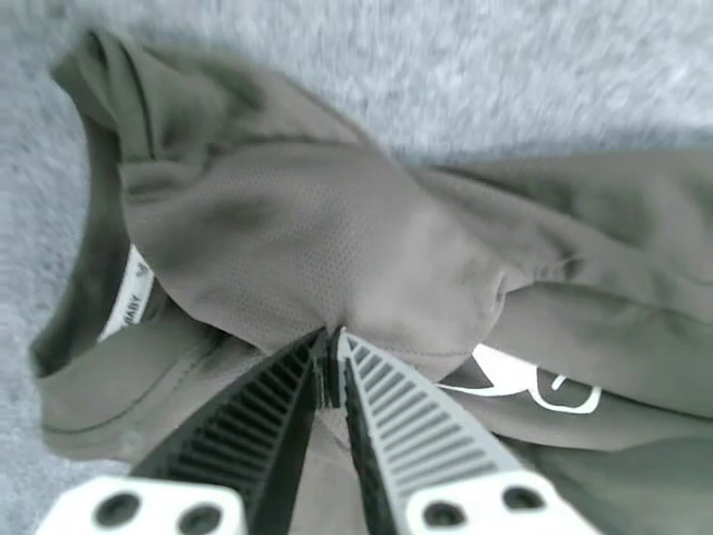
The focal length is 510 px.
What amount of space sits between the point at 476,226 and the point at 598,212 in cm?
4.1

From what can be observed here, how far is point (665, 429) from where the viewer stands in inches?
7.20

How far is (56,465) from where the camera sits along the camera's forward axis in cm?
20.2

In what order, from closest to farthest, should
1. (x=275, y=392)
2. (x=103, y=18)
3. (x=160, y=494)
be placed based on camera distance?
(x=160, y=494) < (x=275, y=392) < (x=103, y=18)

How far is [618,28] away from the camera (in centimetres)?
16.2

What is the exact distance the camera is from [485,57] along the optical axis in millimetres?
164

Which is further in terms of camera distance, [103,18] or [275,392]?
[103,18]

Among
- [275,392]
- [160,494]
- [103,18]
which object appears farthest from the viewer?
[103,18]

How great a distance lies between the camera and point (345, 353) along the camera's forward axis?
0.121 meters

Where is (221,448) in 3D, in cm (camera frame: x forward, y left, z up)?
(8.8, 2.2, -3.2)

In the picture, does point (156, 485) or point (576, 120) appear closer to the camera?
point (156, 485)

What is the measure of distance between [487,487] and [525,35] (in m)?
0.141

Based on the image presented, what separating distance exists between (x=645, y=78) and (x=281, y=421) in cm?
15.9

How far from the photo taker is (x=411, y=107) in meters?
0.169

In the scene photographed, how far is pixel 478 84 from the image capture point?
167mm

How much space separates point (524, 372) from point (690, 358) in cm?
5.6

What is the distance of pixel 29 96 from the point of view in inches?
6.59

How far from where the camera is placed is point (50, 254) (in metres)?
0.184

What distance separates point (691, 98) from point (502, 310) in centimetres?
9.4

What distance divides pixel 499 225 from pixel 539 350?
0.047 metres

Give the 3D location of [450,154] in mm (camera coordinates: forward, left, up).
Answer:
(174, -35, 37)

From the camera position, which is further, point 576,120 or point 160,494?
point 576,120

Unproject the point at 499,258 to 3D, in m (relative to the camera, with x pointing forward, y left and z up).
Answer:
(0.161, -0.048, 0.002)
